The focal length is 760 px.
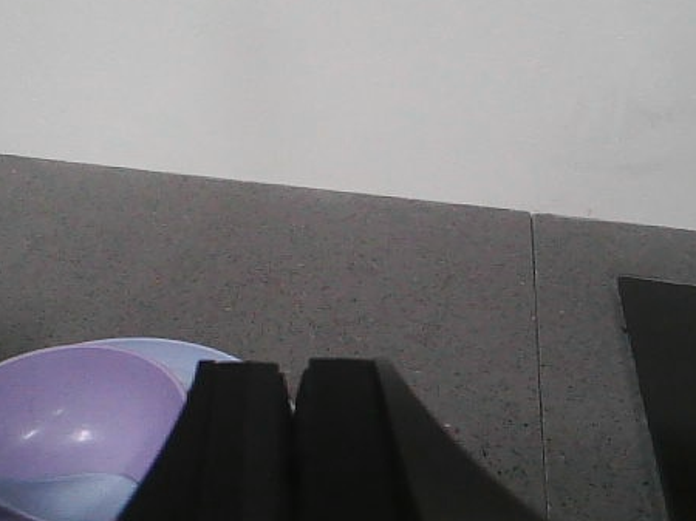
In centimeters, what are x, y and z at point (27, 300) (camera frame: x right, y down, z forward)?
(-24.1, 3.1, 56.6)

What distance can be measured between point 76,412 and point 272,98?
0.376 metres

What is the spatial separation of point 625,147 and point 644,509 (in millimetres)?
340

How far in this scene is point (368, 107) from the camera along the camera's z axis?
0.692 meters

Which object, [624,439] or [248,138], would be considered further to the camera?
[248,138]

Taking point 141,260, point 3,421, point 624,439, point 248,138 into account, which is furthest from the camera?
point 248,138

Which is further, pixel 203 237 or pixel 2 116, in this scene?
pixel 2 116

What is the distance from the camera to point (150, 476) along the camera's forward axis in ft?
0.281

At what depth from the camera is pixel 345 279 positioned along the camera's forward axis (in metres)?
0.605

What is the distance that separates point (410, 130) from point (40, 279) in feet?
1.124

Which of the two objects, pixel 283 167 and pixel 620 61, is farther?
pixel 283 167

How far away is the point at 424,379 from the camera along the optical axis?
1.659 ft

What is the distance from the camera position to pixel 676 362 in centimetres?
52.6

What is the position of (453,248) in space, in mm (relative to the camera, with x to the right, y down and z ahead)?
(88, -11, 652)

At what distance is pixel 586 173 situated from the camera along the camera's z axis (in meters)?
0.685

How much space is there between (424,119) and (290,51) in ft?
0.445

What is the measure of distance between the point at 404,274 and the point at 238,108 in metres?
0.239

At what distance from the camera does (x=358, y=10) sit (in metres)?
0.650

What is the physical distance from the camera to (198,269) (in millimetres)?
609

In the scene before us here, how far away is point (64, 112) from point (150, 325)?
0.326m

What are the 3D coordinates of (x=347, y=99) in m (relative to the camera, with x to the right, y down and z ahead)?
(-0.001, -0.147, 0.693)

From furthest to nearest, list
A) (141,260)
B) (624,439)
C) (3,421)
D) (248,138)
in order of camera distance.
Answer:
(248,138)
(141,260)
(624,439)
(3,421)

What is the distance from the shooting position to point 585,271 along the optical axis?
628 mm
